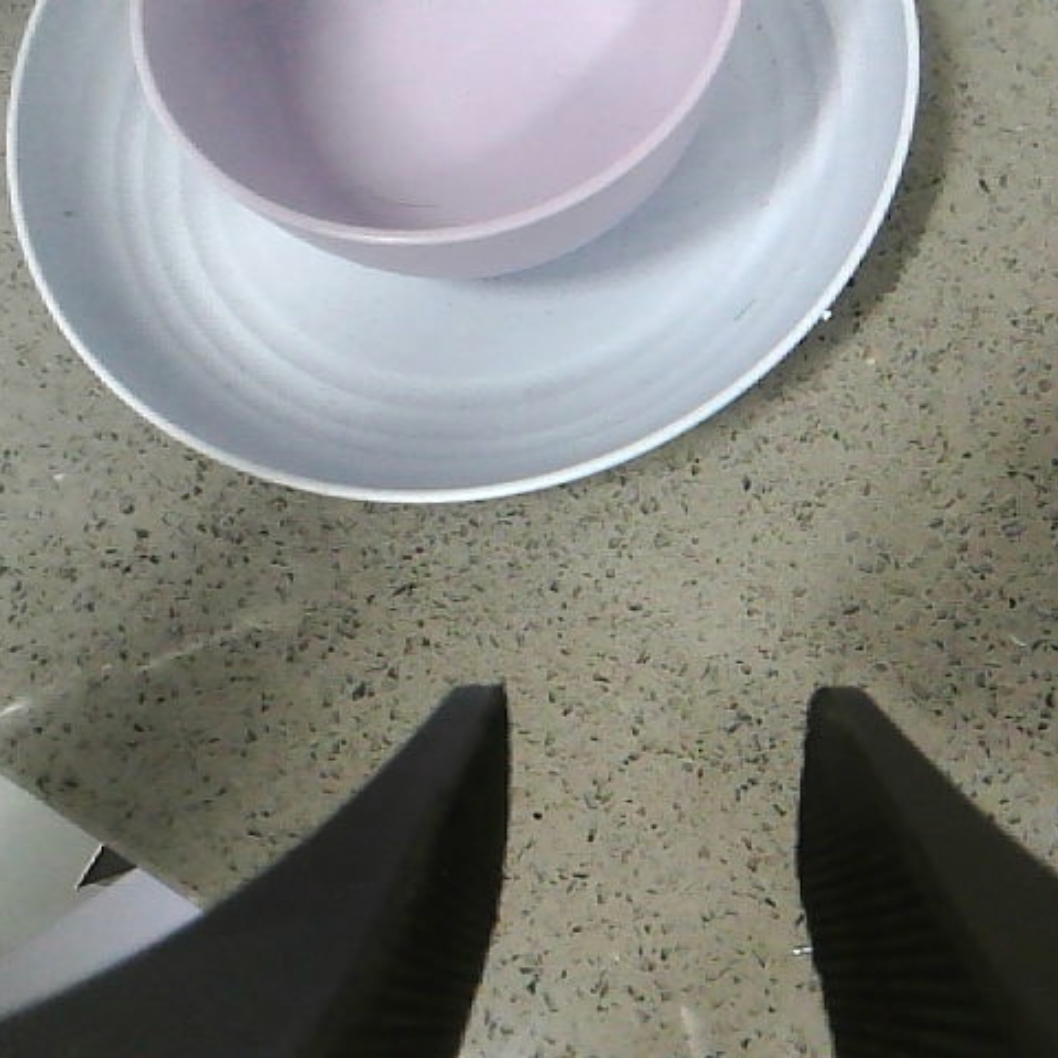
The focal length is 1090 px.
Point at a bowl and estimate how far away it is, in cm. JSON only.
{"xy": [446, 137], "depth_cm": 28.1}
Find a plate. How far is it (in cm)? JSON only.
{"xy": [333, 375], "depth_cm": 26.3}
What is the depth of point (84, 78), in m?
0.282
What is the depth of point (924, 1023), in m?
0.077
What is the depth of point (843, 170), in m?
0.258
